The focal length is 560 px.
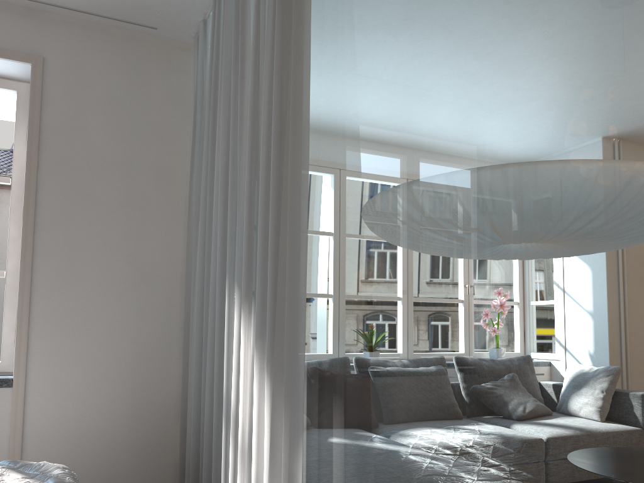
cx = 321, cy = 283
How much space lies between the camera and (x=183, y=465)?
9.75 ft

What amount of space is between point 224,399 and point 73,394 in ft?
4.03

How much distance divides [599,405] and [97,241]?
2.83 metres

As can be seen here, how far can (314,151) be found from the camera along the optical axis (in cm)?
183

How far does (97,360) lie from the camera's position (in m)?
3.03

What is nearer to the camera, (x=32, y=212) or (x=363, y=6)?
(x=363, y=6)

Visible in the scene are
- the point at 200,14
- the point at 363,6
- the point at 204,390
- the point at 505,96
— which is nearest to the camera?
the point at 505,96

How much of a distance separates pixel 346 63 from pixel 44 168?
2073mm

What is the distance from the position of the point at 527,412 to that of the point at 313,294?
94cm

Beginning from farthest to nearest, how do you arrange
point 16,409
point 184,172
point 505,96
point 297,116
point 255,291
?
point 184,172 → point 16,409 → point 255,291 → point 297,116 → point 505,96

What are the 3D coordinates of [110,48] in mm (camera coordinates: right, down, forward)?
(-1211, -1345, 3181)

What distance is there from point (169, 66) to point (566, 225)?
9.87ft

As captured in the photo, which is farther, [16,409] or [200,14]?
[200,14]

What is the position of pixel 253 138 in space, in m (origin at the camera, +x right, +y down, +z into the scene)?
(-0.26, -0.54, 2.08)

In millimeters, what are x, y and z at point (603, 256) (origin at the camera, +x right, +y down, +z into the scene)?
(414, -40, 818)

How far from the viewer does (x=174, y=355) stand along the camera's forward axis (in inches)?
126

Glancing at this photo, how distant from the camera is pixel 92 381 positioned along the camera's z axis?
119 inches

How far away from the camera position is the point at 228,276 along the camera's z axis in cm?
224

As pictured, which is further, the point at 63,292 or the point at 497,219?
the point at 63,292

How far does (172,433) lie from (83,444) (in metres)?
0.46

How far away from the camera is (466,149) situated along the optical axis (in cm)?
111

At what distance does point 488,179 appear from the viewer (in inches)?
41.4

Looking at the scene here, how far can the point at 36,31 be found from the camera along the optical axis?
9.93 feet
